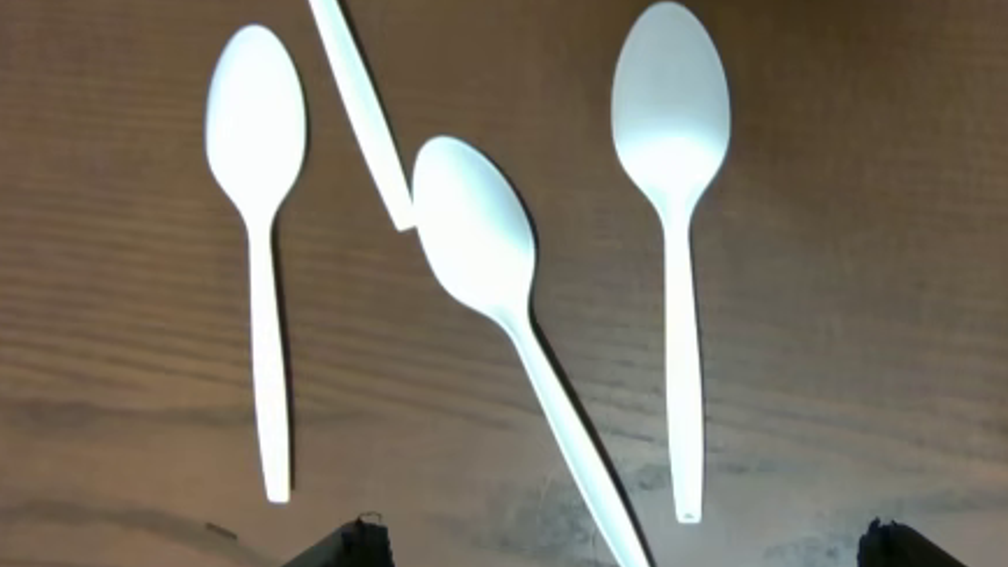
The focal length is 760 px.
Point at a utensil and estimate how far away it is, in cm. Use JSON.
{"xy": [670, 89], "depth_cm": 23.9}
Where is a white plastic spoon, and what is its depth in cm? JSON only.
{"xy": [256, 105], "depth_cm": 25.9}
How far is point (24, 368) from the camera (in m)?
0.288
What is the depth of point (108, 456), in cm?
28.8
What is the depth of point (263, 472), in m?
0.279
